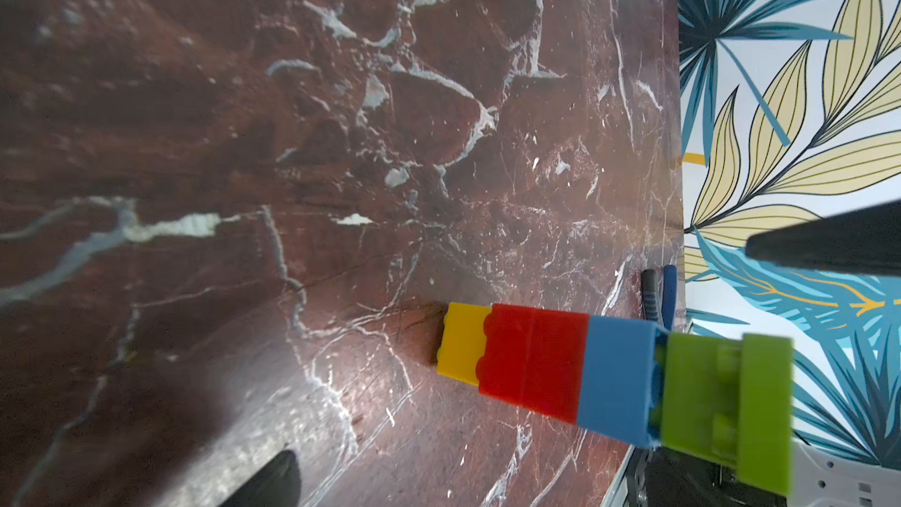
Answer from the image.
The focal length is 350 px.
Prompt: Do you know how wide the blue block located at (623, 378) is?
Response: It measures about 2.3 cm.

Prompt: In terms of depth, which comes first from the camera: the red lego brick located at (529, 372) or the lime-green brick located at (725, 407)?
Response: Looks like the lime-green brick.

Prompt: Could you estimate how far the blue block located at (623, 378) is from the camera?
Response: Close to 10.0 cm.

